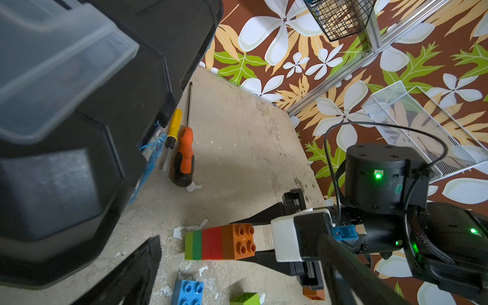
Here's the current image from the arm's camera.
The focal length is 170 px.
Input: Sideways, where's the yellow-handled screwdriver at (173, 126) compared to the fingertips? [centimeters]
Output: left: 12.2
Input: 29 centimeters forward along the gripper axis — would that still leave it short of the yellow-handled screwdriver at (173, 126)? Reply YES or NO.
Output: NO
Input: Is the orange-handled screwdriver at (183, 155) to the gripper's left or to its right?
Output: left
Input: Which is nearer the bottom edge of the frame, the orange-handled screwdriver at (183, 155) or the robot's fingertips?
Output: the robot's fingertips
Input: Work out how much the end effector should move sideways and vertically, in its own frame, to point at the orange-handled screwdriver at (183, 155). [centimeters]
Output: left: 9.5, then down: 4.5
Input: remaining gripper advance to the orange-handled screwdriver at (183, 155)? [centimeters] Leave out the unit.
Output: 18.1
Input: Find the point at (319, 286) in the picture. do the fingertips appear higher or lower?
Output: higher
